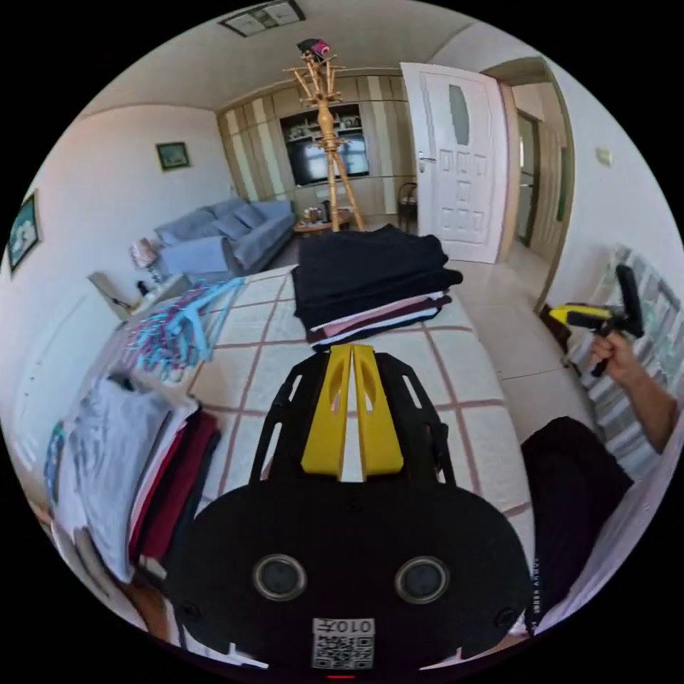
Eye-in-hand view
Prompt: Check which of the spot at pixel (232,479) and the spot at pixel (280,308) is farther from the camera.
a) the spot at pixel (232,479) b) the spot at pixel (280,308)
Response: b

Prompt: The spot at pixel (318,459) is how far from the camera?
a) 4 cm b) 6 cm c) 11 cm
Response: b

Prompt: I need to know which is nearer the camera, the spot at pixel (494,306) or the spot at pixel (437,335).
a) the spot at pixel (494,306) b) the spot at pixel (437,335)
Response: b

Prompt: Work out how far the spot at pixel (318,459) is from the spot at pixel (232,479).
a) 15 cm b) 31 cm c) 128 cm d) 63 cm
Response: b

Prompt: farther from camera: the spot at pixel (392,294) or the spot at pixel (397,514)?
a) the spot at pixel (392,294) b) the spot at pixel (397,514)
Response: a

Prompt: How far apart, point to point, are the spot at pixel (280,308) and the spot at pixel (494,306)?
a) 153 cm b) 72 cm
Response: a

